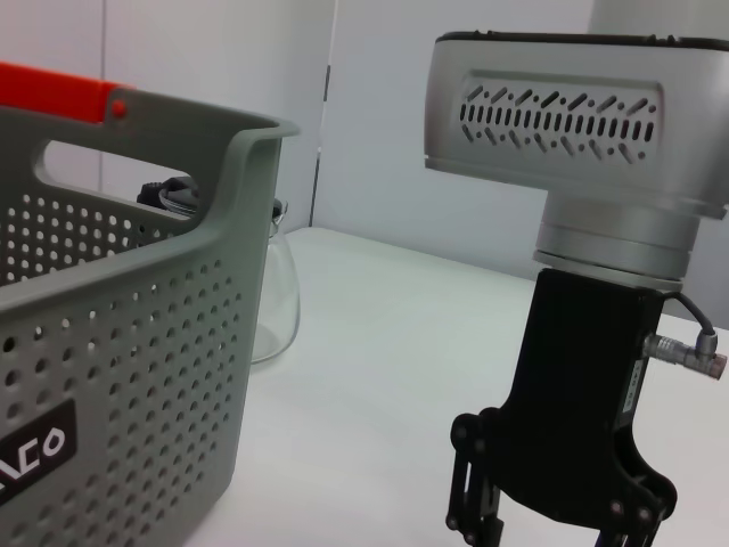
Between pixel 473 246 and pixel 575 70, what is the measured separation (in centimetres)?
68.0

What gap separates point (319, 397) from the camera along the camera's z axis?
0.484 meters

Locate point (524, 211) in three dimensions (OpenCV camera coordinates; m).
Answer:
(0.206, -0.082, 0.860)

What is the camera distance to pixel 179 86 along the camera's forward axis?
25.10 inches

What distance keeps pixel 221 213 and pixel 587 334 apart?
0.141 meters

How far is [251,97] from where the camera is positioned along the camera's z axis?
2.469ft

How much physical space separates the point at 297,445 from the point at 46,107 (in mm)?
242

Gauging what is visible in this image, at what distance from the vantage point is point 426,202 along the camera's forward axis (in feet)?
2.942

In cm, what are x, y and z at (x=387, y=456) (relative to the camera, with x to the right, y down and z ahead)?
(1.9, 10.9, 42.4)

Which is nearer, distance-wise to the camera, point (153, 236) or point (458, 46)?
point (458, 46)

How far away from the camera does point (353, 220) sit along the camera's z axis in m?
0.936

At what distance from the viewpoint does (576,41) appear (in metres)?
0.215

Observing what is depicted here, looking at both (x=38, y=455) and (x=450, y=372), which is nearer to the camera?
(x=38, y=455)

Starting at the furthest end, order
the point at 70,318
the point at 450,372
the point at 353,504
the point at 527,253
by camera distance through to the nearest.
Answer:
the point at 527,253 → the point at 450,372 → the point at 353,504 → the point at 70,318

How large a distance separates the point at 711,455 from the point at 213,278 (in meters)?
0.384

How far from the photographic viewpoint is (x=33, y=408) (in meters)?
0.206

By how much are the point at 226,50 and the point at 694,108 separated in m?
0.567

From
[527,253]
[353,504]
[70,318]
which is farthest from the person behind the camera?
[527,253]

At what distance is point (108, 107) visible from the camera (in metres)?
0.381

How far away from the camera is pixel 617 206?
0.226 metres

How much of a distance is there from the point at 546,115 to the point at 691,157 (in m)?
0.045

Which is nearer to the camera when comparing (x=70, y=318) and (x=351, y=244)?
(x=70, y=318)

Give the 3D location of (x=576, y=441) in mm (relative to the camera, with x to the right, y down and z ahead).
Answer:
(76, 57, 244)
